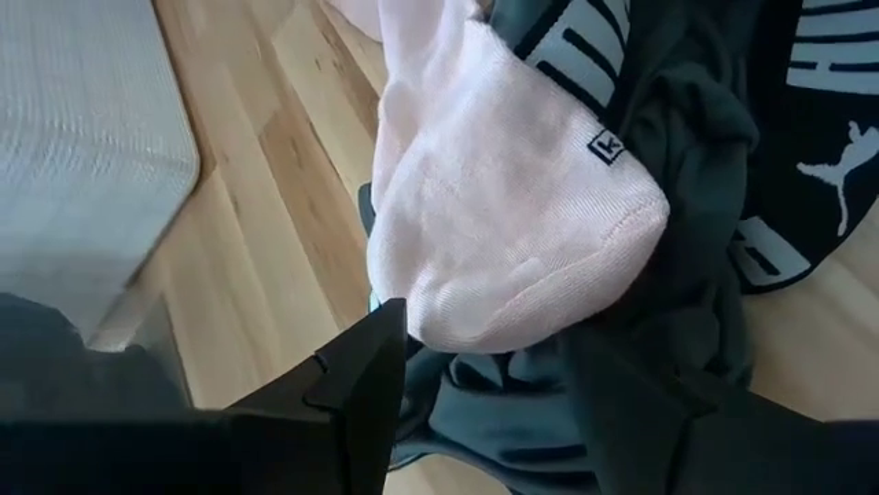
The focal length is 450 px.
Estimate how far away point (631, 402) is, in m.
0.071
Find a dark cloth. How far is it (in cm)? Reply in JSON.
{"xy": [496, 411], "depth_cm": 12.2}
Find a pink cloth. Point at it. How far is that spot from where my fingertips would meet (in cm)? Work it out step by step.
Where the fingertips would meet: pixel (483, 329), depth ≈ 11.0 cm
Pink cloth: pixel (519, 226), depth ≈ 10.8 cm
Forward = object depth - fingertip depth = 10.8 - 11.0 = -0.2 cm
Right of the fingertips ≈ 0.9 cm
Down from the fingertips ≈ -2.5 cm
Straight-line distance = √(forward² + right² + down²) = √((-0.2)² + 0.9² + (-2.5)²) = 2.7 cm
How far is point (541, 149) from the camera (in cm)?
10.8
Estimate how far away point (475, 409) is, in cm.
12.6
